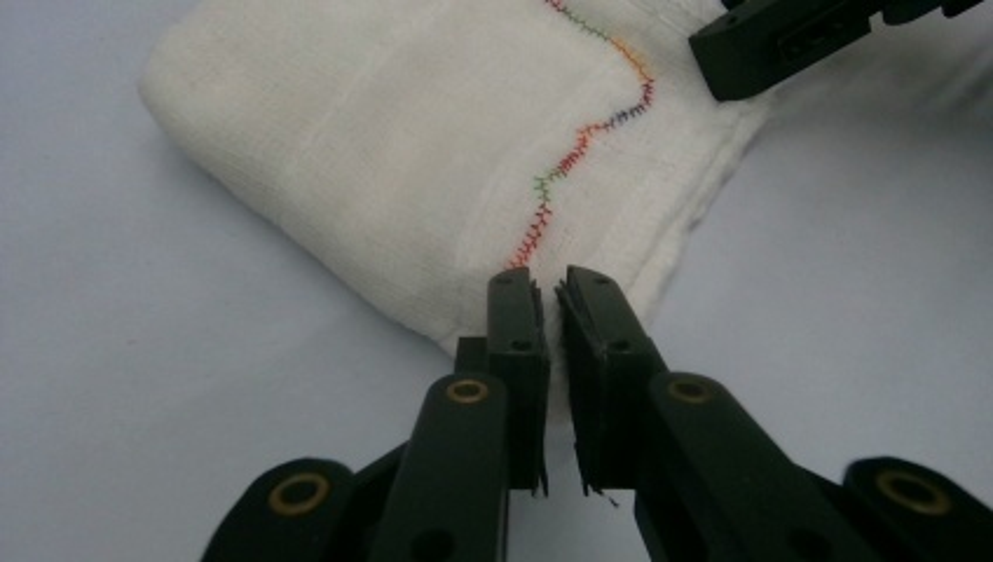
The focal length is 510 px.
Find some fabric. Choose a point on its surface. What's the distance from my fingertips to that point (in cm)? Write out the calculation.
Where the fingertips would meet: pixel (543, 310), depth ≈ 11.2 cm
Fabric: pixel (460, 139), depth ≈ 10.8 cm
Forward = object depth - fingertip depth = 10.8 - 11.2 = -0.4 cm
Right of the fingertips ≈ -1.8 cm
Down from the fingertips ≈ -3.7 cm
Straight-line distance = √(forward² + right² + down²) = √((-0.4)² + (-1.8)² + (-3.7)²) = 4.1 cm
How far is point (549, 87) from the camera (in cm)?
12.4
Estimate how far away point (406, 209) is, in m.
0.099
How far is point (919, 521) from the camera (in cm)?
5.0
